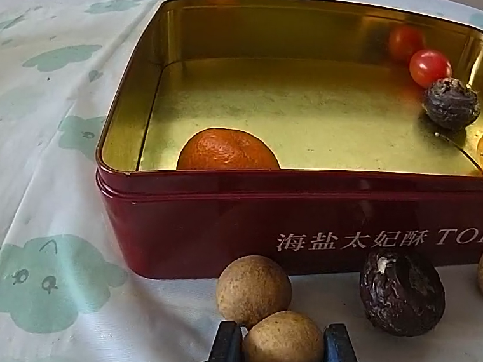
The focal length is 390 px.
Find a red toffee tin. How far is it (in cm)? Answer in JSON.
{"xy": [342, 216], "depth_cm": 12.6}
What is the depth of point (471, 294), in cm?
15.0
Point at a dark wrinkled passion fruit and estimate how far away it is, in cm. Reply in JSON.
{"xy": [401, 291], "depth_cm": 12.0}
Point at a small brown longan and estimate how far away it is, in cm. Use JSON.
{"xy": [281, 357], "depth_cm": 10.8}
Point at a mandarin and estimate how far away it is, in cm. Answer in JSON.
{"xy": [228, 150], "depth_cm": 13.9}
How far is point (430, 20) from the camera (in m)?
0.239
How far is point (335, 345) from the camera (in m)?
0.106
